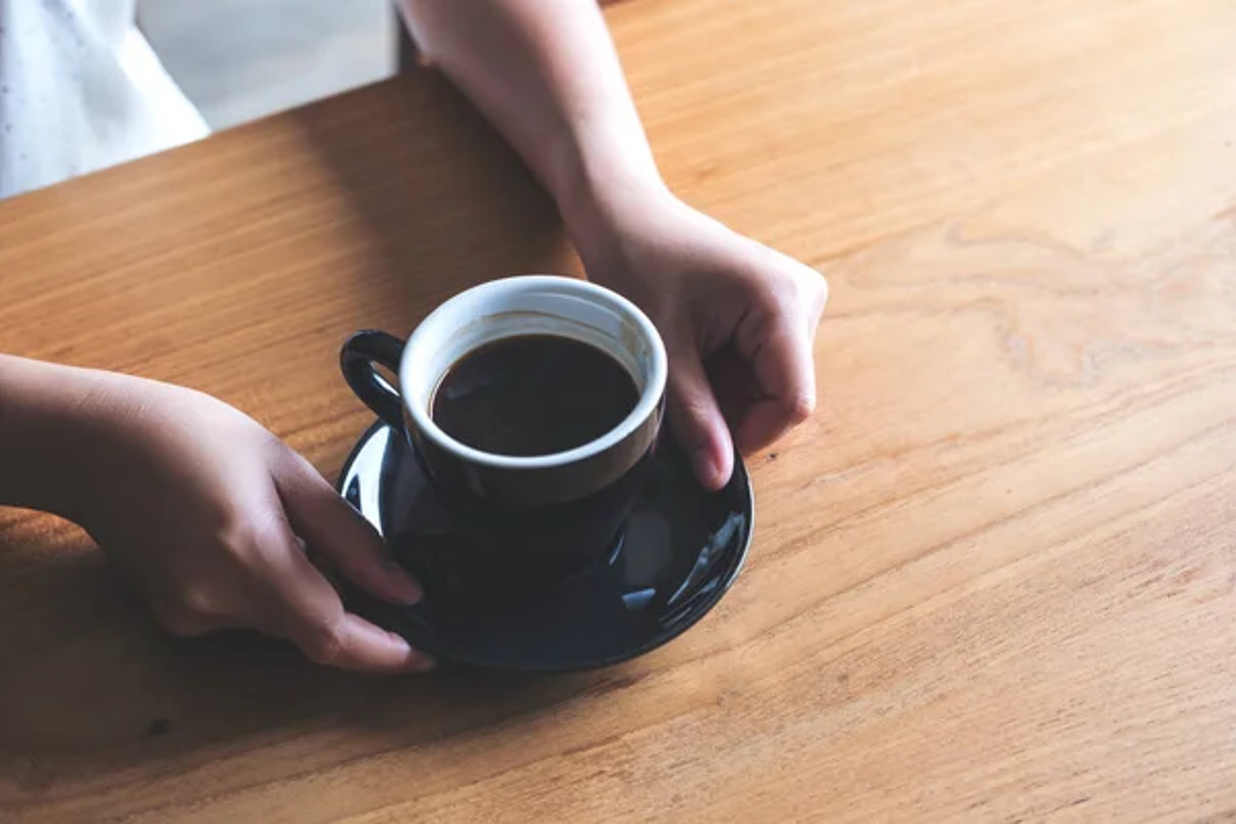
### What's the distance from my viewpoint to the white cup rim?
61.6 cm

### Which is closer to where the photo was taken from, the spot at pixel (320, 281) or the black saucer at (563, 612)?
the black saucer at (563, 612)

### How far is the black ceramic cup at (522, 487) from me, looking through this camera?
57.4 cm

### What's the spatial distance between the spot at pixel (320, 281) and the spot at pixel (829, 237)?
21.1 cm

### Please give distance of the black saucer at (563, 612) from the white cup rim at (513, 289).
11.3 cm

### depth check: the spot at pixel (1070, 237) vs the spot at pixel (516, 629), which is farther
the spot at pixel (1070, 237)

